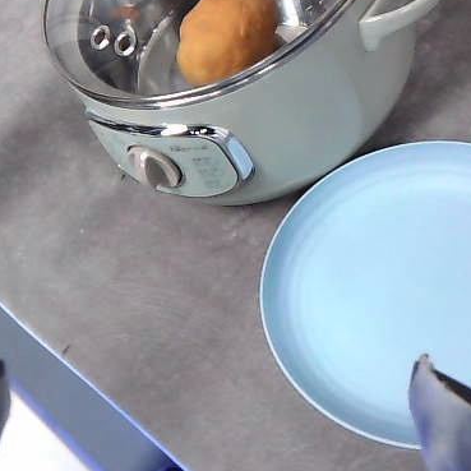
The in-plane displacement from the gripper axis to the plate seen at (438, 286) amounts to 14.4cm right and 7.3cm down.
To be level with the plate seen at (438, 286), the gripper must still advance 22.1cm.
